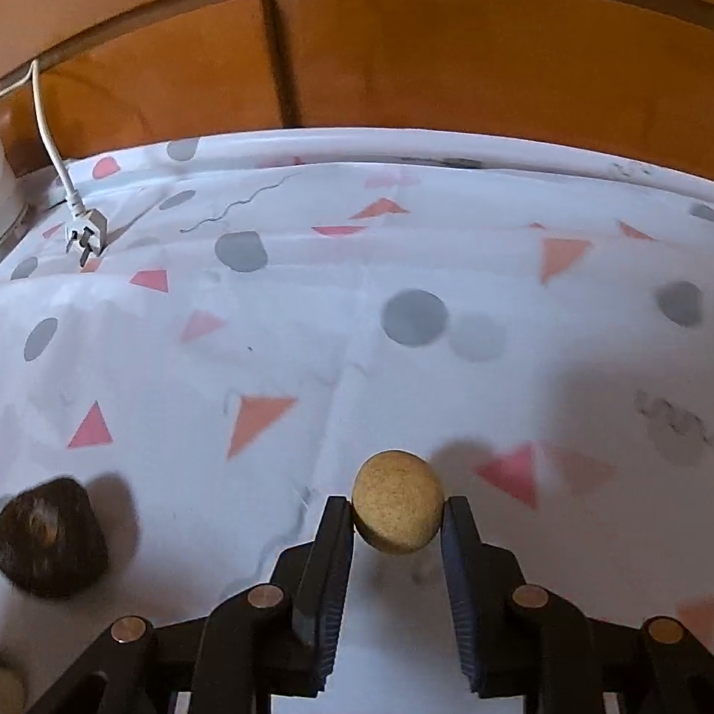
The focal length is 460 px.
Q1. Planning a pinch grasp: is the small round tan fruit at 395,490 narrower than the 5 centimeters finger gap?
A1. yes

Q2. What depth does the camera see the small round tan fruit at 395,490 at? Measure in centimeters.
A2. 11.5 centimeters

